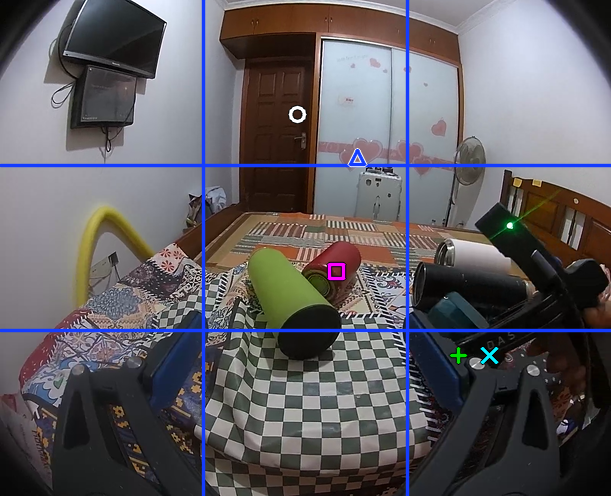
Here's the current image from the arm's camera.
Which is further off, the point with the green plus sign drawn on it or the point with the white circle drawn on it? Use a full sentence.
Out of the point with the green plus sign drawn on it and the point with the white circle drawn on it, the one further from the camera is the point with the white circle drawn on it.
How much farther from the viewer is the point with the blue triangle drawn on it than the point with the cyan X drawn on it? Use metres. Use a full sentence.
Taking the point with the cyan X drawn on it as the reference, the point with the blue triangle drawn on it is farther away by 1.999 metres.
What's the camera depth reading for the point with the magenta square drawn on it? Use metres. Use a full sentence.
From the lens, the point with the magenta square drawn on it is about 0.299 metres away.
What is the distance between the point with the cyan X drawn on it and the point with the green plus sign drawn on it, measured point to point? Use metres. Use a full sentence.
Measured point to point, the point with the cyan X drawn on it and the point with the green plus sign drawn on it are 0.077 metres apart.
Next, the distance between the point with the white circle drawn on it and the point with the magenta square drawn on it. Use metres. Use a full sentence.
Measured point to point, the point with the white circle drawn on it and the point with the magenta square drawn on it are 2.708 metres apart.
